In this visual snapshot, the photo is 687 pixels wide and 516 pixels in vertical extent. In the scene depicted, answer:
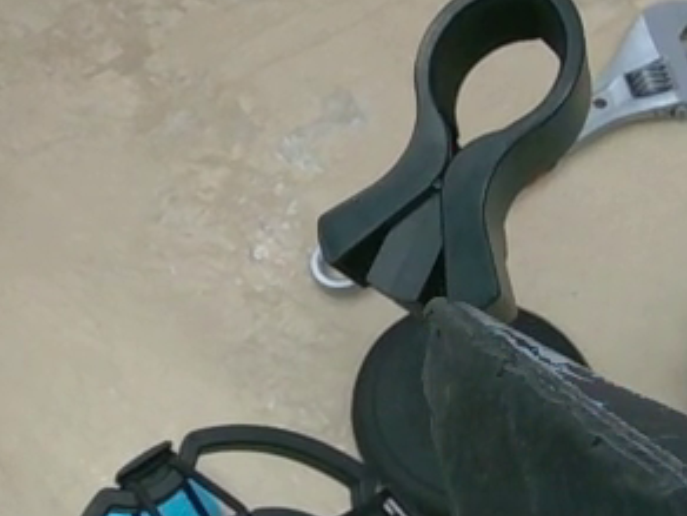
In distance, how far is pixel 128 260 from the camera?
0.557 metres

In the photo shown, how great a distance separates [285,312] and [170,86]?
0.169m

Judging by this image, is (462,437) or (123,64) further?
(123,64)

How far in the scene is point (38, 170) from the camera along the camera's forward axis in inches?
23.30

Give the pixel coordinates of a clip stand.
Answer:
[474, 130]

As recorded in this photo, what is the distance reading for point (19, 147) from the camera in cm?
60.3

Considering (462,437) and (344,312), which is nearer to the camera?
(462,437)

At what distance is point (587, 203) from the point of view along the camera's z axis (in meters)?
0.543

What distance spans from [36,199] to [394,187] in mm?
353

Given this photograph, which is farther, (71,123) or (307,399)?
(71,123)

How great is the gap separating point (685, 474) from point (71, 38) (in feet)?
1.982

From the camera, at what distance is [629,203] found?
54.1 cm

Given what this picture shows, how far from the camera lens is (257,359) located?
523mm

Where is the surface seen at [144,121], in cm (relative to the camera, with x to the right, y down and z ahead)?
(-11.9, -8.2, 60.0)

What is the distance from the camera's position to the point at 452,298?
0.915ft

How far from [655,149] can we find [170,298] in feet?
0.848

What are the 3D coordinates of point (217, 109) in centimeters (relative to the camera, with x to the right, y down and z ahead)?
(-7.5, -8.7, 59.8)

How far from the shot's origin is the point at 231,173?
0.576 meters
